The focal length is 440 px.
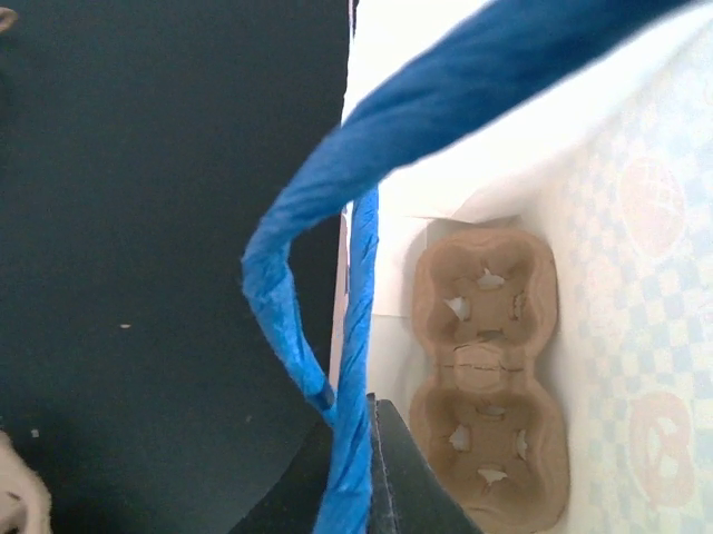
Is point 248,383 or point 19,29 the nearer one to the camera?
point 248,383

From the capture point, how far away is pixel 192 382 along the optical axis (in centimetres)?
33.7

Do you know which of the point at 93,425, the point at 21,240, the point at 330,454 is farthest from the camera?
the point at 21,240

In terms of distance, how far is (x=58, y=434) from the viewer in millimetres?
316

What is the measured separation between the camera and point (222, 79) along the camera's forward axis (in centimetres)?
41.9

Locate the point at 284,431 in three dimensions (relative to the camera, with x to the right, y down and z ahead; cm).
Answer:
(-5.7, 12.4, 33.5)

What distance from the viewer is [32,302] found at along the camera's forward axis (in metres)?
0.34

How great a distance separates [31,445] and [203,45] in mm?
378

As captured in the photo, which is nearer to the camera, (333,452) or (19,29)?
(333,452)

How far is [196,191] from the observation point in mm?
383

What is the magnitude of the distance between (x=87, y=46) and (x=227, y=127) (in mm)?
161

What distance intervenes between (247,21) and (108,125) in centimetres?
17.5

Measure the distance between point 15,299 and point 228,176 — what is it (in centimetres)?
19.5

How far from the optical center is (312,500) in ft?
0.18

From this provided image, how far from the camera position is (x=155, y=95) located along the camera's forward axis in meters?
0.41

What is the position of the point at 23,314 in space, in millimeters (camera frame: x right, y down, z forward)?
(-262, 35, 338)

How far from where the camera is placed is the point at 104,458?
31.5 centimetres

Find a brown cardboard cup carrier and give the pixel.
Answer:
(487, 379)
